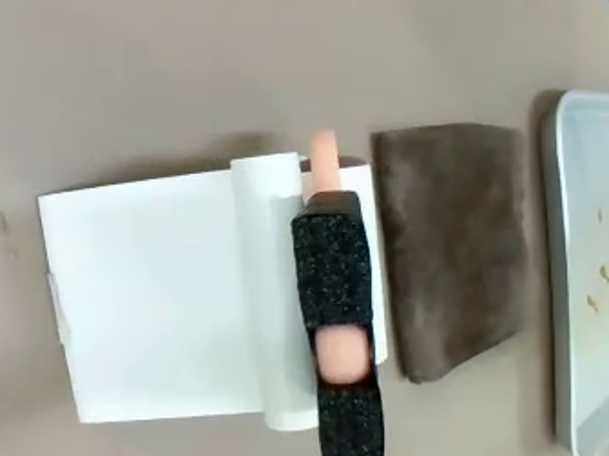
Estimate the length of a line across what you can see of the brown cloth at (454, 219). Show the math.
Real size ≈ 16.8 cm
Opposite edges: (446, 125), (467, 359)
Apparent size = √((467 - 446)² + (359 - 125)²) = 235 px
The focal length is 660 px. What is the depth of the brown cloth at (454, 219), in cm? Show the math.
Depth = focal length × real size / apparent size = 660 × 16.8 / 235 = 47.2 cm
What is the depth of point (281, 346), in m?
0.25
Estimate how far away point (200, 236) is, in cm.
25.7
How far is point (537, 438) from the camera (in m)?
0.57
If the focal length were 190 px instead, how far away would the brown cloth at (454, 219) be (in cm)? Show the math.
Depth = focal length × real size / apparent size = 190 × 16.8 / 235 = 13.6 cm
